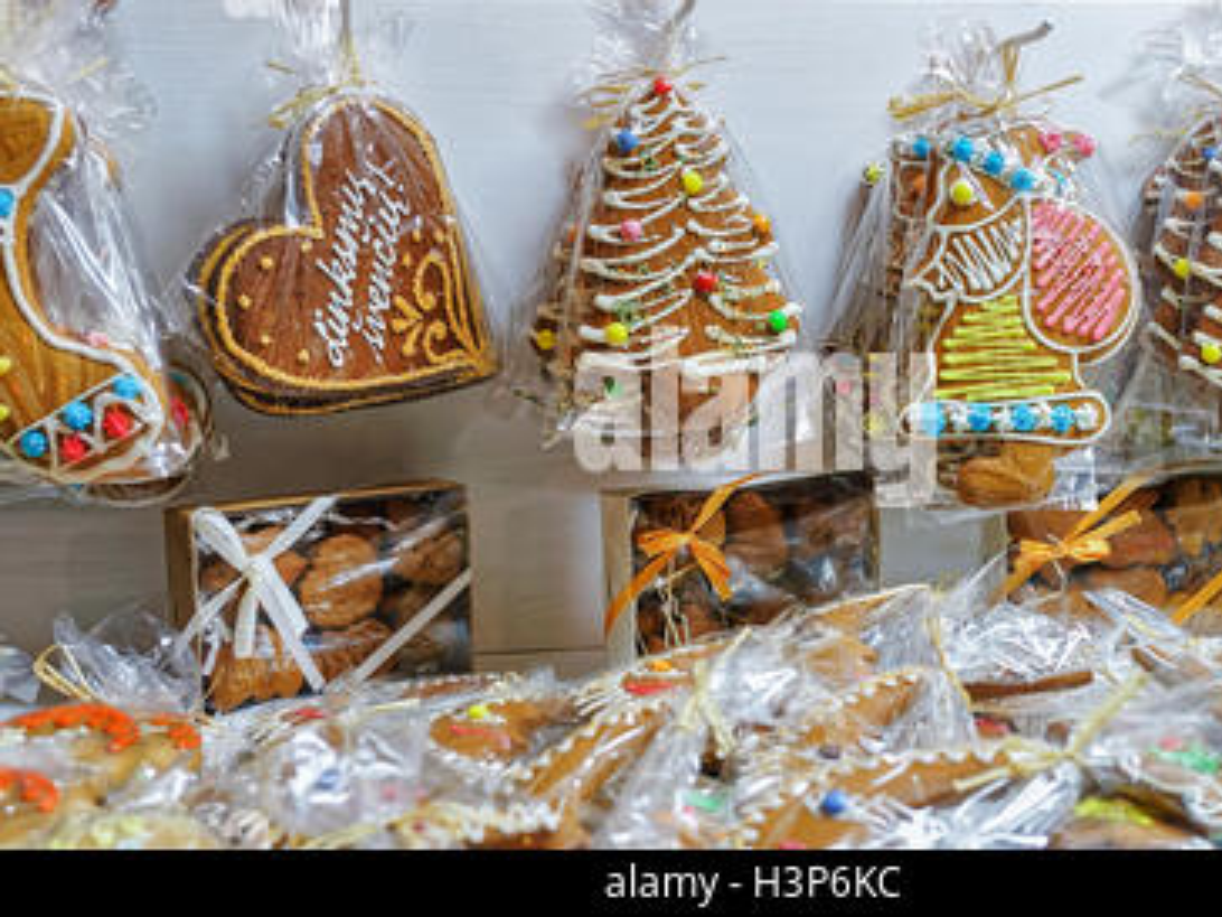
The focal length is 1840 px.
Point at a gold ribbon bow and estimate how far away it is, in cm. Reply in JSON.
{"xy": [978, 99], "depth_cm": 91.5}
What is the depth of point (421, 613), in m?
0.907
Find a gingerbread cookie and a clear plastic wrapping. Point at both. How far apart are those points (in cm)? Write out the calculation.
Gingerbread cookie: at (1012, 320), depth: about 88.5 cm
Clear plastic wrapping: at (988, 287), depth: about 88.1 cm
Offset in the image plane: about 2.0 cm
Depth offset = 88.5 - 88.1 = 0.4 cm
Total distance = sqrt(offset in the image plane^2 + depth offset^2) = sqrt(2.0^2 + 0.4^2) = 2.0 cm
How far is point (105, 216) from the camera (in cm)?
82.9
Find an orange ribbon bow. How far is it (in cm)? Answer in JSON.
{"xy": [673, 549], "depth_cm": 90.6}
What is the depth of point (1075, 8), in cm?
99.5
